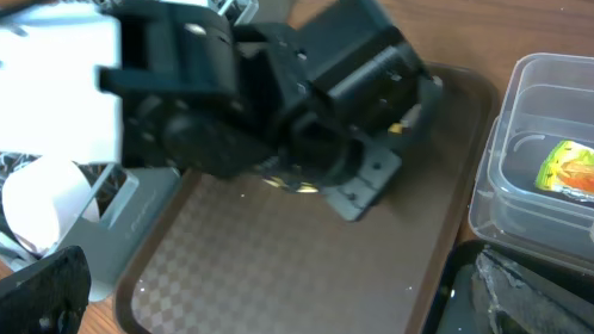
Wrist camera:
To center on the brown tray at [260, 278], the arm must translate left.
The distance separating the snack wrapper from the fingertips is 34.7 centimetres.
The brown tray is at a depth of 38.8 centimetres.
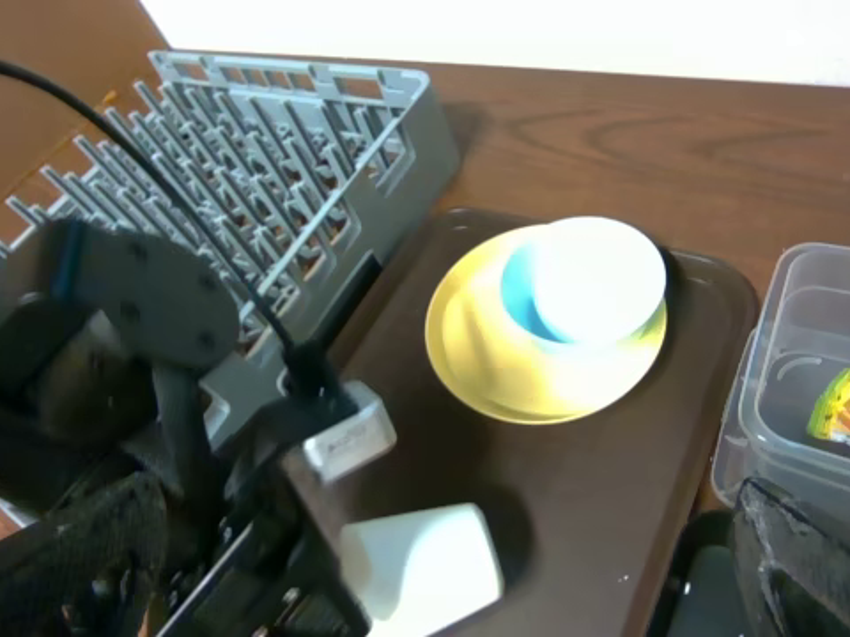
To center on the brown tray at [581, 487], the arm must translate right.
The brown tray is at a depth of 38.2 centimetres.
